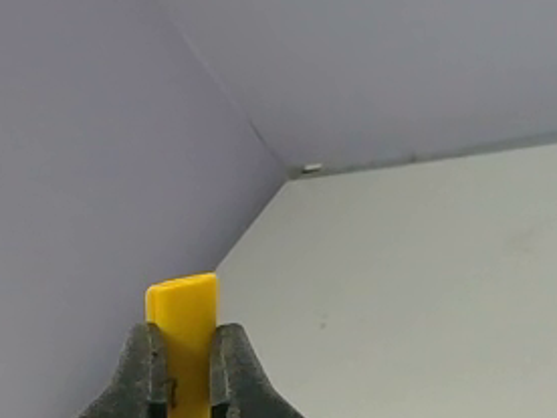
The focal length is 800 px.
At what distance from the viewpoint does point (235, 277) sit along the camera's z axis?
2.791 feet

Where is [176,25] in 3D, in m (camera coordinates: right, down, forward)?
(-0.119, -0.210, 0.916)

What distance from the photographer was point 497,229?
64.5 centimetres

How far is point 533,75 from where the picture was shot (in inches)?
27.81

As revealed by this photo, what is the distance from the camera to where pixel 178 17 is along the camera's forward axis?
0.910 metres

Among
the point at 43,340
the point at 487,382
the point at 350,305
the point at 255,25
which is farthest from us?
the point at 255,25

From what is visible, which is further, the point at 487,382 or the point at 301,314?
the point at 301,314

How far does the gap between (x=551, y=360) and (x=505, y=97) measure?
0.306 m

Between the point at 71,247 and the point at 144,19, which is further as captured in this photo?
the point at 144,19

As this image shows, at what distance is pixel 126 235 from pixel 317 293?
0.248 metres

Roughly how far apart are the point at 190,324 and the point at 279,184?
861mm

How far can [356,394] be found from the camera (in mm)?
583

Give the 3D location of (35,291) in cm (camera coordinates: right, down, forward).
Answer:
(-25.0, 8.5, 78.9)

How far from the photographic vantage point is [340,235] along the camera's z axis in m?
0.790

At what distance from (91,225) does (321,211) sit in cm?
24.5

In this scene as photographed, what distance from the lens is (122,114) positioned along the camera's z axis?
2.836ft

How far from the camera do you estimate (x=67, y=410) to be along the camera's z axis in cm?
80.3

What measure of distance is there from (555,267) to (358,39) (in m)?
0.321

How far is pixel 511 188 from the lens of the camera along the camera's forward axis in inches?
26.73

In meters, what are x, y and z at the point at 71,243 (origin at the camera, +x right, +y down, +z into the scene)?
(-0.218, 0.036, 0.818)

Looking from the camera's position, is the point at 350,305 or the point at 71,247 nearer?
the point at 350,305

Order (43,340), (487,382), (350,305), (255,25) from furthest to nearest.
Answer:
(255,25)
(43,340)
(350,305)
(487,382)

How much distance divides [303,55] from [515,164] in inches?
10.12
